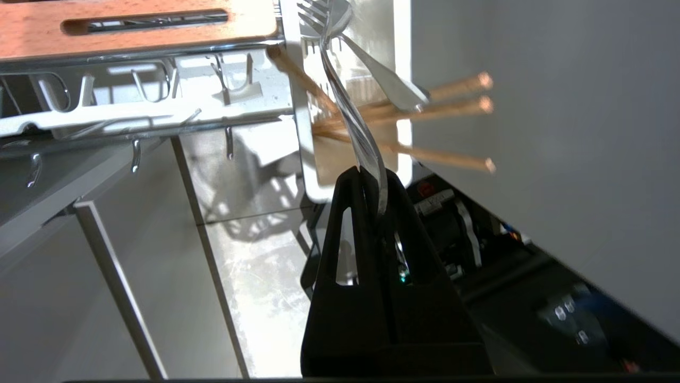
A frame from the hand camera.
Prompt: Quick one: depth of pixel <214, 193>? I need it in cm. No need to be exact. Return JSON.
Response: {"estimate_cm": 86}

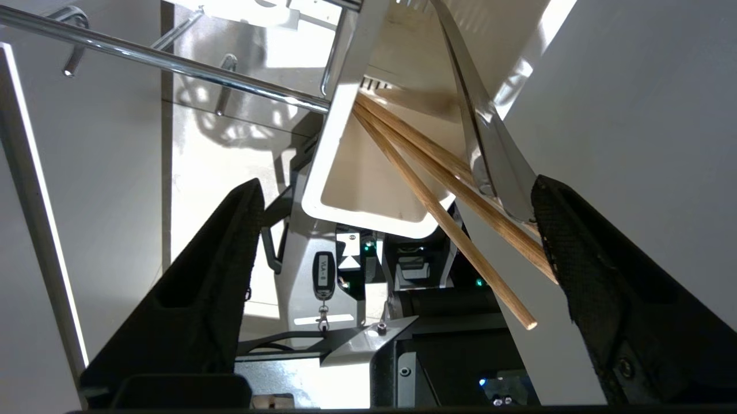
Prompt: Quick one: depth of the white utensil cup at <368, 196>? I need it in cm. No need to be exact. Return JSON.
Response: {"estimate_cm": 22}

